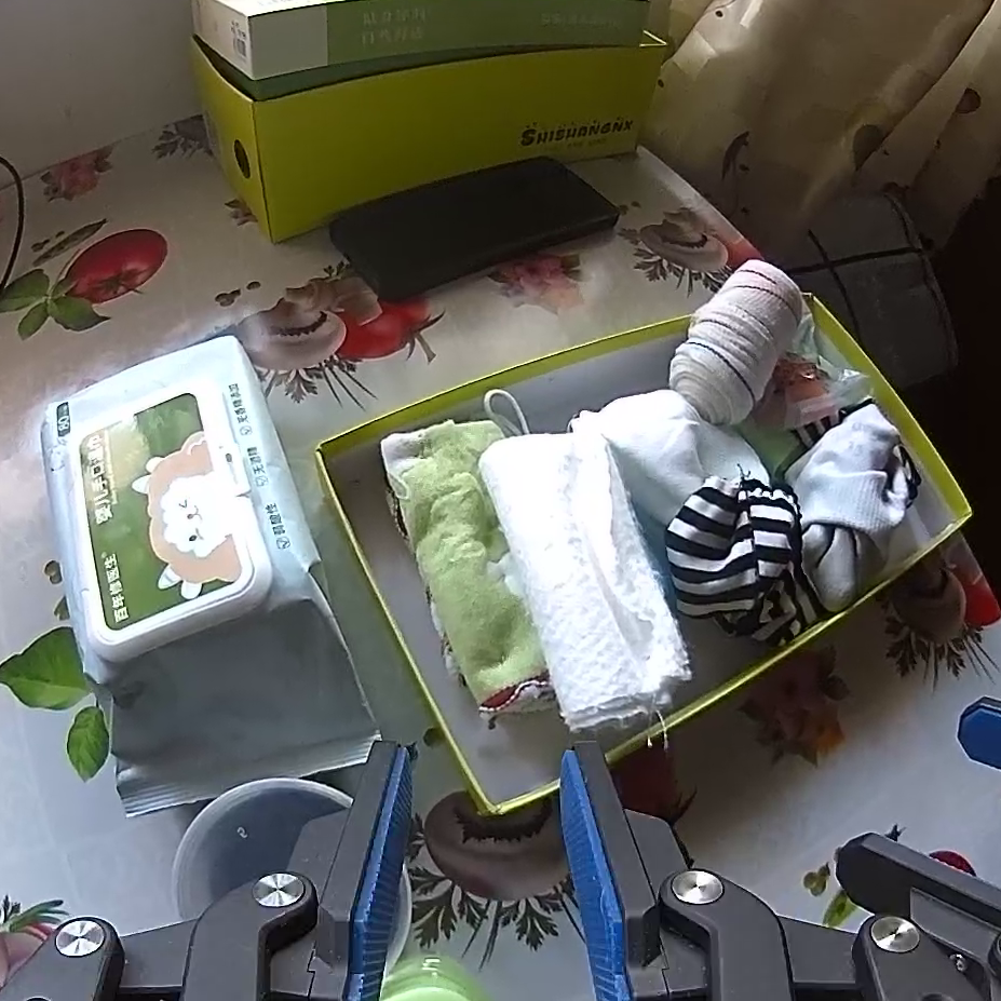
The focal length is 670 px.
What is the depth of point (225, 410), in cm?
21.5
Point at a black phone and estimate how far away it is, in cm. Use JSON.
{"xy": [415, 242], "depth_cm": 32.5}
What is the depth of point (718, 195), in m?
0.439
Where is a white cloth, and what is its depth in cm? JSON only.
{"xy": [594, 593], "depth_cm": 20.3}
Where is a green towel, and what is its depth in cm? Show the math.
Location: (457, 539)
Opposite edges: (438, 424), (495, 711)
Size in the image = sqrt((495 - 438)^2 + (711 - 424)^2) = 293 px
Real size ≈ 10.6 cm
Distance from the camera = focal length * real size / size in the image = 670 * 10.6 / 293 = 24.2 cm
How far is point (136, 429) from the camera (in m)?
0.207
